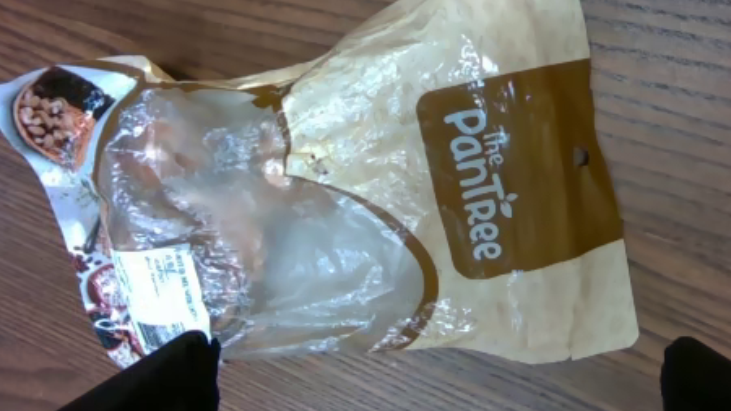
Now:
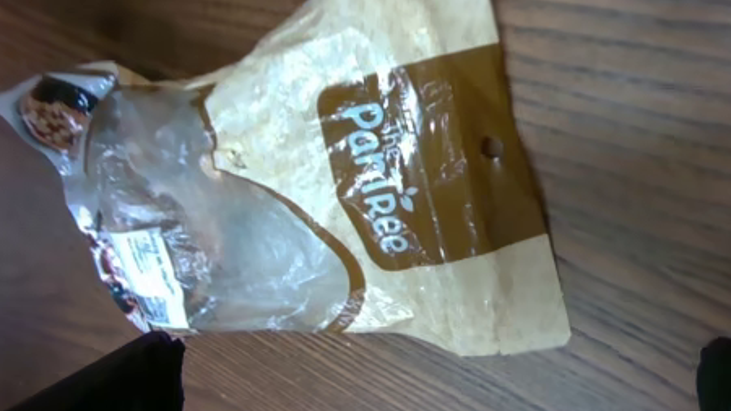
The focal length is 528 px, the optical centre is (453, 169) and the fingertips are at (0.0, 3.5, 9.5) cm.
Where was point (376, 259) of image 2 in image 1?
[461, 268]
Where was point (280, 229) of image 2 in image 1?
[357, 240]
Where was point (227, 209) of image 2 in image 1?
[287, 220]
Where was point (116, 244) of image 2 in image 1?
[123, 265]
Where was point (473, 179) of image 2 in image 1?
[567, 186]
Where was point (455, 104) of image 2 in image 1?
[555, 114]
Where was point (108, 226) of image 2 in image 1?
[110, 245]
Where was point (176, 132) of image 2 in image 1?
[234, 135]
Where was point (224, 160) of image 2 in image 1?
[301, 165]
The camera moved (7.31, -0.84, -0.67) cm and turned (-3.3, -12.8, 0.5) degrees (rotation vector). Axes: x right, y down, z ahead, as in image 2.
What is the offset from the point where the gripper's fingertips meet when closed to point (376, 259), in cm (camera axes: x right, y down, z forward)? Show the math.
Match in image 1: (461, 268)
Lens distortion: small
Corrected for the turn = (461, 268) rotated by (3.3, 12.8, -0.5) degrees = (582, 239)
Shift in x = 582 − 376 = 206 px
Pixels from centre = 582 − 453 = 129 px
Depth = (focal length × move right − pixels from centre × move ahead) / shift = (528 × 7.31 − 129 × (-0.67)) / 206 = (3859.68 − (-86.43)) / 206 = 3946.11 / 206 = 19.2 cm
Right of the camera = (x − centre x) × depth / focal length = (376 − 453) × 19.2 / 528 = -2.8 cm
Down from the camera = (y − centre y) × depth / focal length = (259 − 169) × 19.2 / 528 = 3.3 cm
Offset = (right, down, depth) − fingertips = (-2.8, 3.3, 19.2) − (0.0, 3.5, 9.5) = (-2.8, -0.2, 9.7) cm
Between the fingers? no
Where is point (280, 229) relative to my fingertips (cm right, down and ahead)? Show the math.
Match in image 1: (357, 240)
Lens distortion: small
Corrected for the turn = (357, 240) rotated by (3.3, 12.8, -0.5) degrees = (477, 209)
Shift in x = 477 − 280 = 197 px
Pixels from centre = 477 − 453 = 24 px
Depth = (focal length × move right − pixels from centre × move ahead) / shift = (528 × 7.31 − 24 × (-0.67)) / 197 = (3859.68 − (-16.08)) / 197 = 3875.76 / 197 = 19.7 cm
Right of the camera = (x − centre x) × depth / focal length = (280 − 453) × 19.7 / 528 = -6.5 cm
Down from the camera = (y − centre y) × depth / focal length = (229 − 169) × 19.7 / 528 = 2.2 cm
Offset = (right, down, depth) − fingertips = (-6.5, 2.2, 19.7) − (0.0, 3.5, 9.5) = (-6.5, -1.3, 10.2) cm
Between the fingers? no
